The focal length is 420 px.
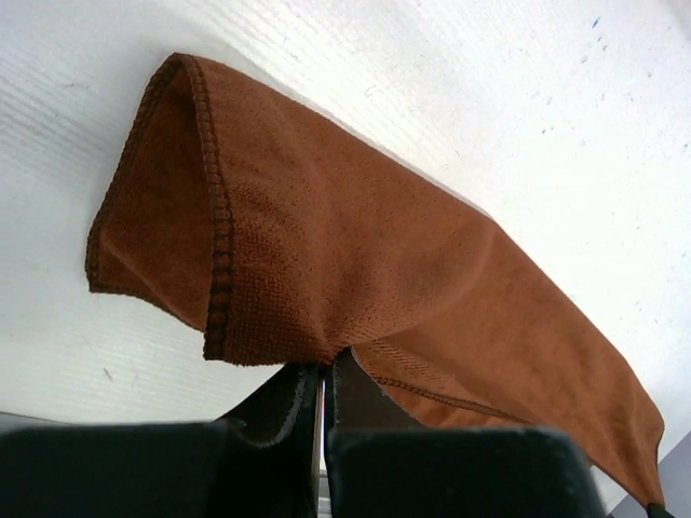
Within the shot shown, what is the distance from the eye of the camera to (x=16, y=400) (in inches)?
8.02

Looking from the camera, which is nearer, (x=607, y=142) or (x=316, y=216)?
(x=316, y=216)

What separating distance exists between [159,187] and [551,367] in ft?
1.131

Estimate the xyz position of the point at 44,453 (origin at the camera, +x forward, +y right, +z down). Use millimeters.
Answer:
(32, -24, 15)

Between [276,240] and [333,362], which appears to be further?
[276,240]

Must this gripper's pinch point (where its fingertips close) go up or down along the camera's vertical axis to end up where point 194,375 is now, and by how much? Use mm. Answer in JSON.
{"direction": "down", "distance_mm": 40}

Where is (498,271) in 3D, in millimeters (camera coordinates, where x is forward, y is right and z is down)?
(291, 101, 6)

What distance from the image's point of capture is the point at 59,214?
0.571 feet

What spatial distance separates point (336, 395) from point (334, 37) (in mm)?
161

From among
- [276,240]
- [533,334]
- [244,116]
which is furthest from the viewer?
[533,334]

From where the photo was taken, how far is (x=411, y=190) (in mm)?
228

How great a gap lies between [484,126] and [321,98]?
3.97 inches

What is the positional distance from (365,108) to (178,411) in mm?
201

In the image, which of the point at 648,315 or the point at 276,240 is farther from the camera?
the point at 648,315

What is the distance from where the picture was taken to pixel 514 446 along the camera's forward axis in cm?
3.3

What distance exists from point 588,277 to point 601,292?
3.4 centimetres

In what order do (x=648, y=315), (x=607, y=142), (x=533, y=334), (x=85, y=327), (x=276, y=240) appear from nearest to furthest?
(x=276, y=240) → (x=85, y=327) → (x=607, y=142) → (x=533, y=334) → (x=648, y=315)

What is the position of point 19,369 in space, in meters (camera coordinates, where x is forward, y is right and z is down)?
(0.197, -0.158, 0.051)

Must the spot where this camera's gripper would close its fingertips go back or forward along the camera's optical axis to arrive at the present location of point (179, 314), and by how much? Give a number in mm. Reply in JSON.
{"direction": "forward", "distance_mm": 60}

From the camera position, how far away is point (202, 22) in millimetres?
163

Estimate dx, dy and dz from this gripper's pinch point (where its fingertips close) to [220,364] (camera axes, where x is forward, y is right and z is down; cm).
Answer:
(9.5, -6.8, 3.5)

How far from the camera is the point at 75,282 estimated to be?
0.189 meters

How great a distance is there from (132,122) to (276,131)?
61mm

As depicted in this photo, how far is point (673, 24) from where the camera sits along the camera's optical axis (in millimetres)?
265

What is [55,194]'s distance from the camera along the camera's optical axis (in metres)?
0.170

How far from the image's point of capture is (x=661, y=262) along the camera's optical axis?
0.397 meters

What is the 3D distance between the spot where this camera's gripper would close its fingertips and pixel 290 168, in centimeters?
6.2
